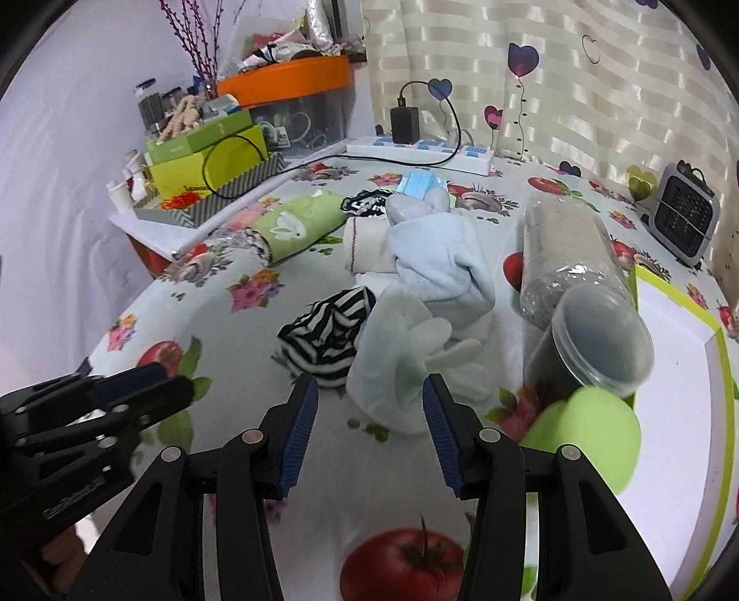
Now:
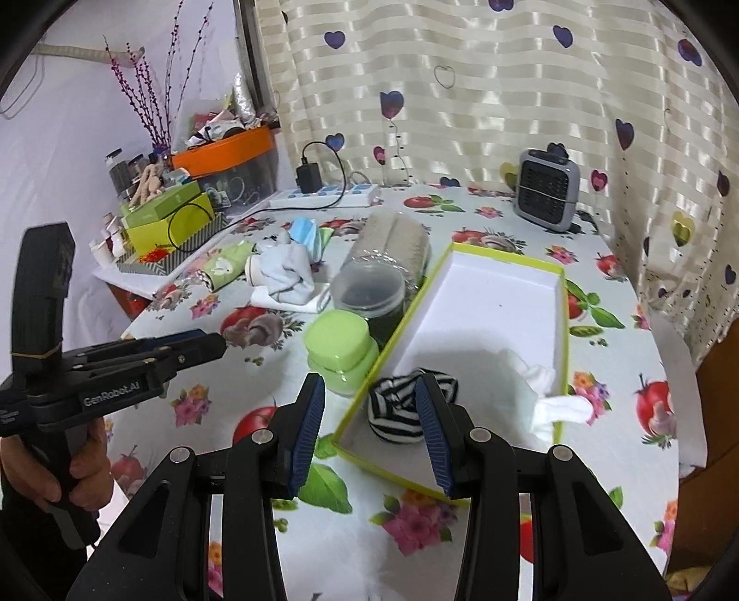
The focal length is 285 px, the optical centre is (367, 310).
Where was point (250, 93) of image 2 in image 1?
[327, 19]
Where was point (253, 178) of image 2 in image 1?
[319, 118]
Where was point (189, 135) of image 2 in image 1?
[244, 55]
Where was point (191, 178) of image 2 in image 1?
[240, 108]
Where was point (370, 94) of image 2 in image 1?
[493, 44]
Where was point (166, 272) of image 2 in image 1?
[194, 224]
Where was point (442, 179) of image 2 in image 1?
[563, 163]
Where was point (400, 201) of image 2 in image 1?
[523, 178]
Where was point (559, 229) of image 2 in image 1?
[688, 263]
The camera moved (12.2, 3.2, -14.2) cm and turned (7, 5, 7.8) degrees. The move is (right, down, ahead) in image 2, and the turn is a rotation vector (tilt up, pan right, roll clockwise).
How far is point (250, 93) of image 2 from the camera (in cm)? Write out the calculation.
Same point in image 1: (327, 19)
Lens distortion: too large to triangulate
Depth ≈ 57.4 cm
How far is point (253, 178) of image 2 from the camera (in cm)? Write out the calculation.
Same point in image 1: (319, 118)
Lens distortion: too large to triangulate
Depth ≈ 69.0 cm
